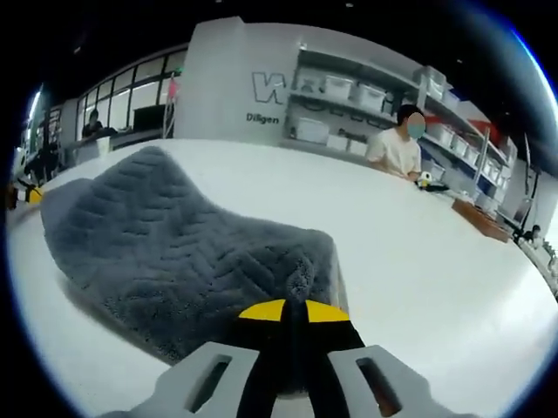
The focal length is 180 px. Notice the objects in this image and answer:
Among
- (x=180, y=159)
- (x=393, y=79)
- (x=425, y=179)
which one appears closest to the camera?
(x=180, y=159)

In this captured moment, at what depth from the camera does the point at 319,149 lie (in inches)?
77.57

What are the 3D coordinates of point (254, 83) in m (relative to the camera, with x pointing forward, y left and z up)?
(2.037, 0.485, 1.858)

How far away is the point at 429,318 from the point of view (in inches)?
4.79

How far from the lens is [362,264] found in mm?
189

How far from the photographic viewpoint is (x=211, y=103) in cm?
210.6

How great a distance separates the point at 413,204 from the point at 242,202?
0.49m

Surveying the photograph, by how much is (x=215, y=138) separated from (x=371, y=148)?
214.6cm

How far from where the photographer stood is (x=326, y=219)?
0.889 feet

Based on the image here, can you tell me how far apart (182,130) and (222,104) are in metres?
0.72

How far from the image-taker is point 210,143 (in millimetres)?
770

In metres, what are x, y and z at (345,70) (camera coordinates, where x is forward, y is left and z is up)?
(1.774, -0.741, 1.917)

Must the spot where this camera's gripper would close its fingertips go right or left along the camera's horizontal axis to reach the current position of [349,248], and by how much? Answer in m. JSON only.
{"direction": "right", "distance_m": 0.061}

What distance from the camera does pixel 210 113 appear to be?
218.1 centimetres

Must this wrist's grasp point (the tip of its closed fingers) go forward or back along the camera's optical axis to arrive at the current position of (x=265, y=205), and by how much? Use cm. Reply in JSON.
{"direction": "forward", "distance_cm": 15.2}

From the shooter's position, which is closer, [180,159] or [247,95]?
[180,159]

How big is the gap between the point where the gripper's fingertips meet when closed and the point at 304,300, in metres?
0.02

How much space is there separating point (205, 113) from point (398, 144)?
8.102 feet

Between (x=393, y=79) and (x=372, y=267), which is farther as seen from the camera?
(x=393, y=79)

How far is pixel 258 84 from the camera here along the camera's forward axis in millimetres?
2046

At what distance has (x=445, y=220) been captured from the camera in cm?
40.8

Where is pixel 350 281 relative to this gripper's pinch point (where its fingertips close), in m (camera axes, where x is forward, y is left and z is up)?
(0.036, -0.047, -0.007)

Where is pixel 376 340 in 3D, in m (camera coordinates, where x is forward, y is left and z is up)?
(0.106, -0.066, -0.094)

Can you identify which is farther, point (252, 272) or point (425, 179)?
point (425, 179)

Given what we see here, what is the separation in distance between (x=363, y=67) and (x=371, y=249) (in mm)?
2298

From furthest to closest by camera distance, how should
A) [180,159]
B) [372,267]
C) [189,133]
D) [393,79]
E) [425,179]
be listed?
[189,133] → [393,79] → [425,179] → [180,159] → [372,267]

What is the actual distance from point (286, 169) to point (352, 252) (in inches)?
13.71
